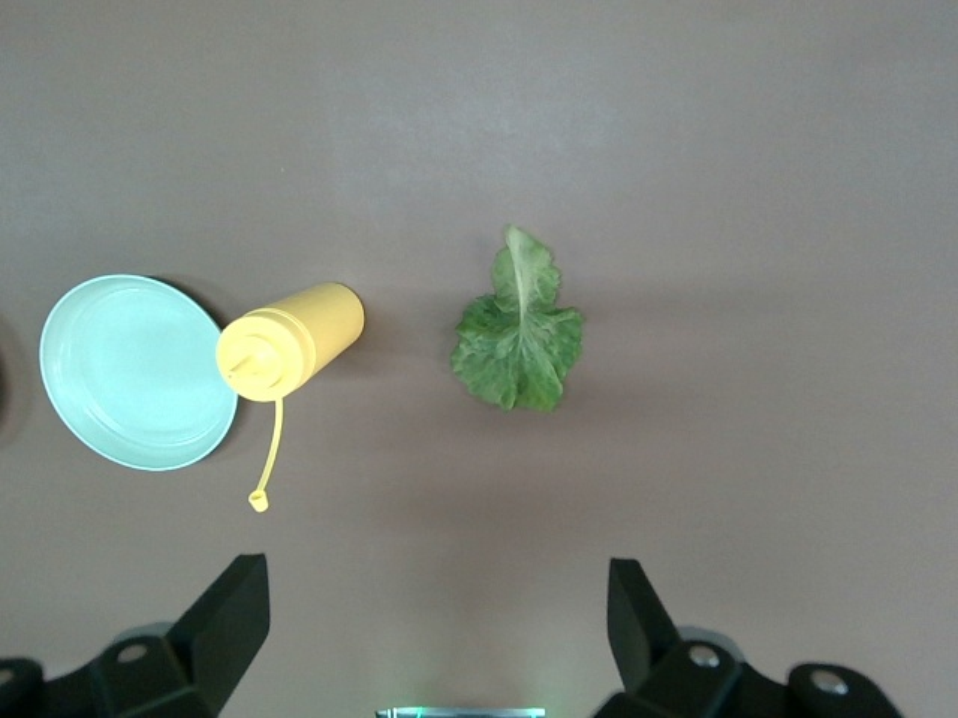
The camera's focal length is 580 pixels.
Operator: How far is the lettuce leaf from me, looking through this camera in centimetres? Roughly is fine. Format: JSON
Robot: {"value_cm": 54}
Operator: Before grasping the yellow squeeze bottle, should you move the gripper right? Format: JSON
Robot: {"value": false}
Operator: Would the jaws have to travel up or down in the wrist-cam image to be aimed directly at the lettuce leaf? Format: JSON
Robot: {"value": "up"}
